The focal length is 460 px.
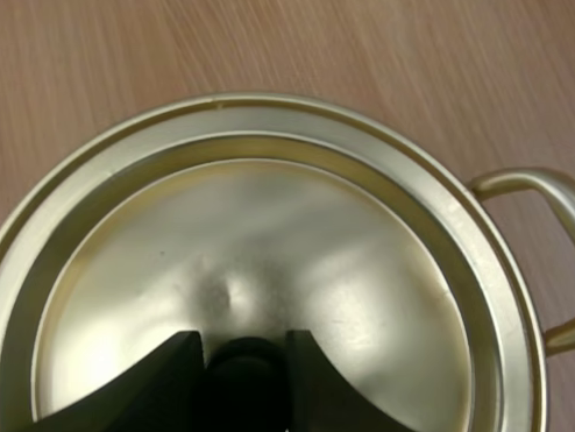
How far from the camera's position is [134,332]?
0.489 ft

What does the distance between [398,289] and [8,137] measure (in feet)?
0.75

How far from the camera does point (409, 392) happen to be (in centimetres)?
14.1

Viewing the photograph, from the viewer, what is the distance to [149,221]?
5.99 inches

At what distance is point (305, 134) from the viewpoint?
0.478ft

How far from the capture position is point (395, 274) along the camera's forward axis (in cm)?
14.6

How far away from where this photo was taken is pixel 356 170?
0.15 m

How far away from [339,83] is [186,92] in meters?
0.08

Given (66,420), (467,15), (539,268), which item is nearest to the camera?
(66,420)

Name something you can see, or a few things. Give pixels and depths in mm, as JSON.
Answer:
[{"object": "lid", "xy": [297, 246], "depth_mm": 150}, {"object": "black knob", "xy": [245, 409], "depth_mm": 111}]

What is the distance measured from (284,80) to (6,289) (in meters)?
0.16

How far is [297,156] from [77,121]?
0.16 m

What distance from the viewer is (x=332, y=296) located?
148mm

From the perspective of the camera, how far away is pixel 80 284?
0.496 feet

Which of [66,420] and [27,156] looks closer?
[66,420]

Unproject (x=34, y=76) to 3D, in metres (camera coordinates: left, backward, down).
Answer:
(0.143, -0.258, -0.079)

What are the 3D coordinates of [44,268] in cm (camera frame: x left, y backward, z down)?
(7.8, -14.6, 1.7)

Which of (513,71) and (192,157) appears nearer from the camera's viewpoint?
(192,157)
